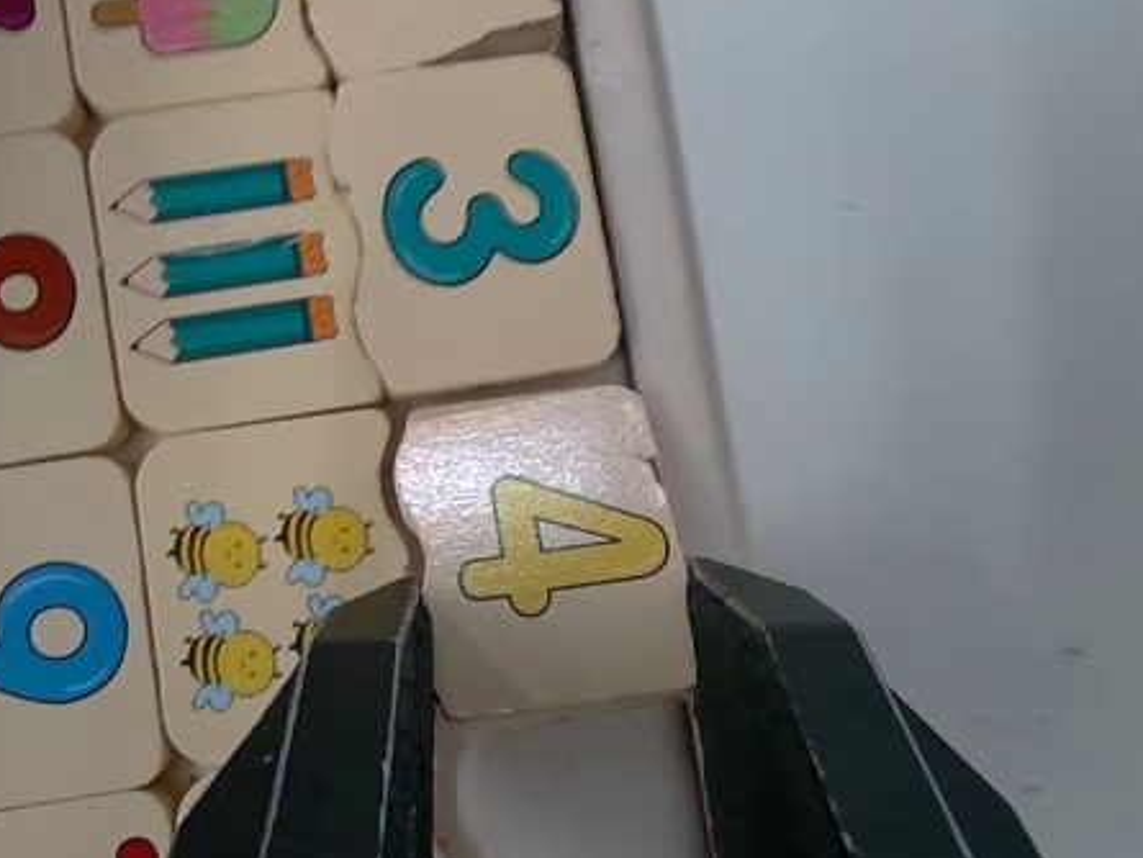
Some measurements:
Q: What's the camera's distance to the number tile at x=535, y=504 (mm)? Roughly is fine. Answer in a sentence.
A: The camera sees the number tile at x=535, y=504 at a depth of 99 millimetres.
Q: The number tile at x=535, y=504: how wide (mm)? Roughly is fine. Answer in a sentence.
A: For the number tile at x=535, y=504, the width is 24 millimetres.
